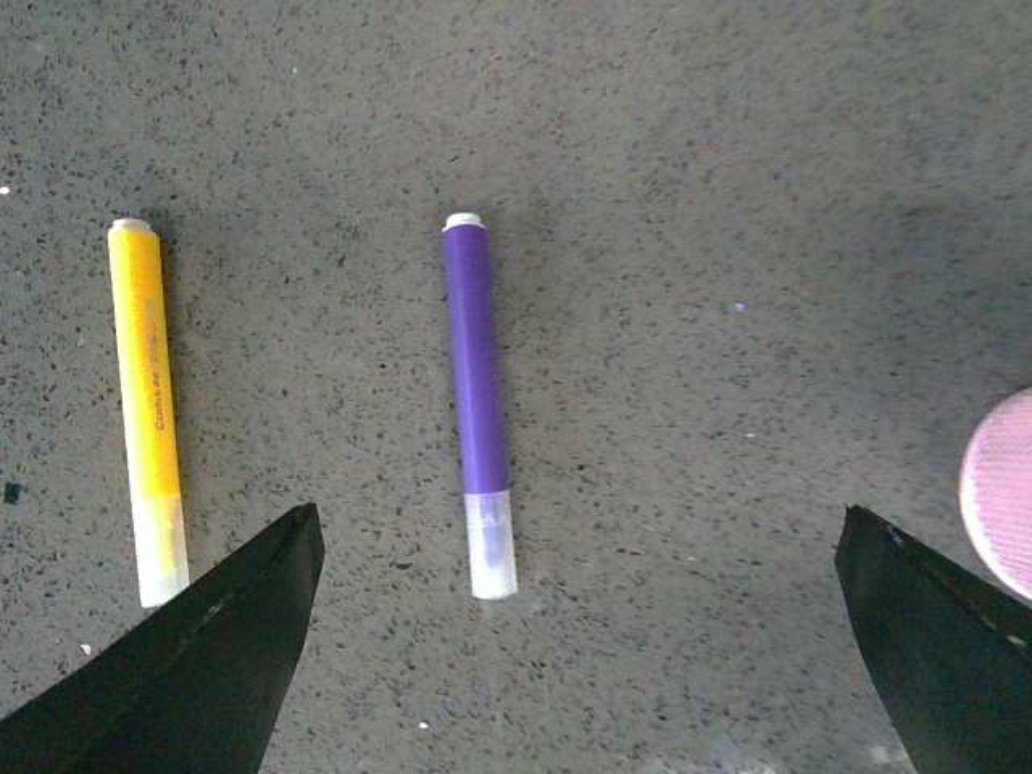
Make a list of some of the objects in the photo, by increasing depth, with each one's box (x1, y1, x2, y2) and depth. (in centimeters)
1. purple marker: [443, 213, 518, 600]; 21.5 cm
2. yellow marker: [108, 218, 189, 608]; 21.8 cm
3. pink round object: [959, 389, 1032, 600]; 22.0 cm

